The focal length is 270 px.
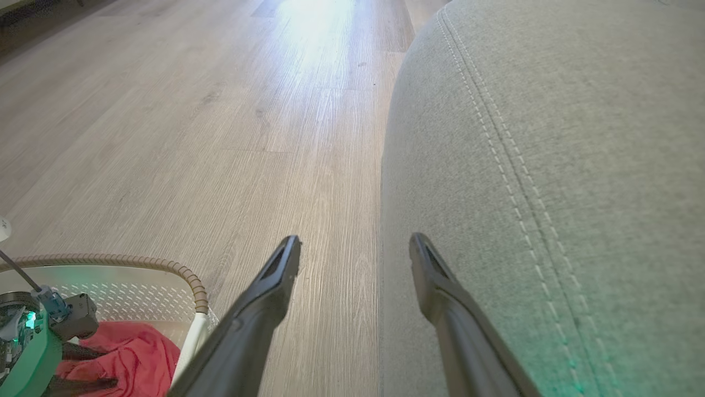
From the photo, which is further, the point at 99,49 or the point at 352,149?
the point at 99,49

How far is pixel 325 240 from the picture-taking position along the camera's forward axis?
48.4cm

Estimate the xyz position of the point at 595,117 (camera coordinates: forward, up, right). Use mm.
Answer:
(115, 35, 105)

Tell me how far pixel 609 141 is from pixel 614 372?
0.277ft

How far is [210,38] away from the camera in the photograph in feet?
3.42

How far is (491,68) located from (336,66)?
0.84 m

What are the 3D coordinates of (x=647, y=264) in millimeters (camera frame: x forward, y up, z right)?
(75, -18, 84)

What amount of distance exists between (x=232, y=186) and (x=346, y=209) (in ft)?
0.79

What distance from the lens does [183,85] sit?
31.97 inches

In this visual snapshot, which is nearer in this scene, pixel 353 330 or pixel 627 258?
pixel 627 258

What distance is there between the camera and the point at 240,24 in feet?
3.75

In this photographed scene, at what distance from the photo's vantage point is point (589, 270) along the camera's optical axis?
0.265 feet

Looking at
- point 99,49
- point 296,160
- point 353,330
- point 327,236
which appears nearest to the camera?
point 353,330

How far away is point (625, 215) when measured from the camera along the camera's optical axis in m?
0.09

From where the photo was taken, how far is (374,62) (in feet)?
3.07

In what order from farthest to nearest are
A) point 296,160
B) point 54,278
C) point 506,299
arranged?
point 296,160
point 54,278
point 506,299

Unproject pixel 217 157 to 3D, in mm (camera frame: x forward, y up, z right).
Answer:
(610, 93, -299)

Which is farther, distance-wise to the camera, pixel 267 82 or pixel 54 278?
pixel 267 82

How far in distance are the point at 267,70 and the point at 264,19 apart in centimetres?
49.3

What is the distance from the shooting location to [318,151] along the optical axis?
632 millimetres

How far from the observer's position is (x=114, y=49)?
0.97 m

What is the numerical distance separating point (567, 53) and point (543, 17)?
0.201 ft

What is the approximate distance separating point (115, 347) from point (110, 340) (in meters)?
0.01
